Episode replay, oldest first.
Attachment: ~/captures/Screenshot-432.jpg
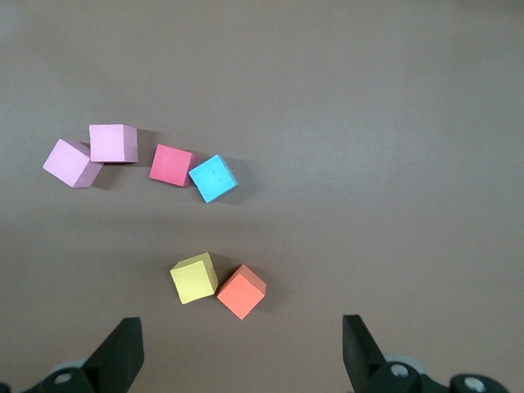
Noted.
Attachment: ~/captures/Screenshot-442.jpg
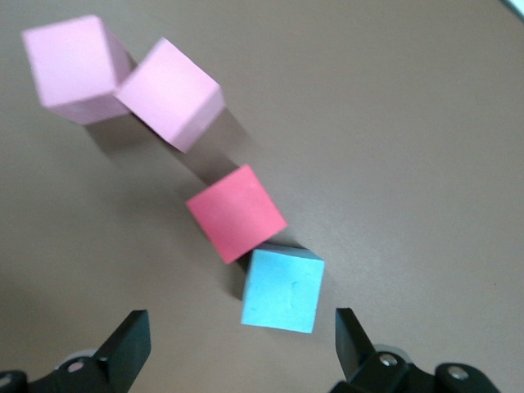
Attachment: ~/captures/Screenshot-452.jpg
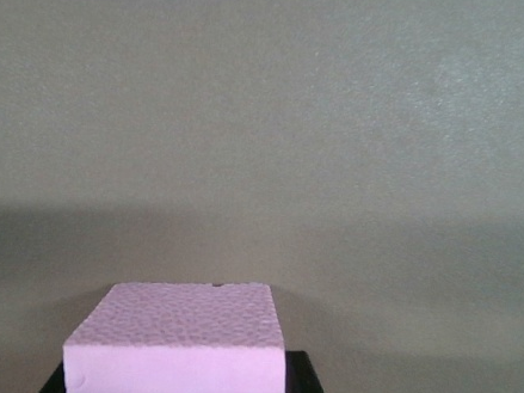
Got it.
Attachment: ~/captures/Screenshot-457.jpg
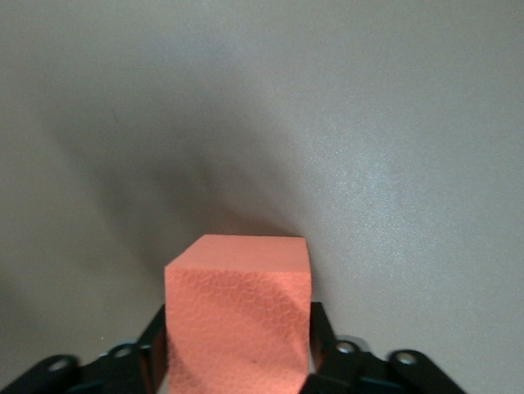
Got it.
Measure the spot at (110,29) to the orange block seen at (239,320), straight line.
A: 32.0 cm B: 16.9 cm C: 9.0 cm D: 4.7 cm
B

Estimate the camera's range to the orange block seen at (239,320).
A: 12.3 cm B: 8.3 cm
A

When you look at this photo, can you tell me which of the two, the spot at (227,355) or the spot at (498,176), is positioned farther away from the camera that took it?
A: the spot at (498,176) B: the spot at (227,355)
A

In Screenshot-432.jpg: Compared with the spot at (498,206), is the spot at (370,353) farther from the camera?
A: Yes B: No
B

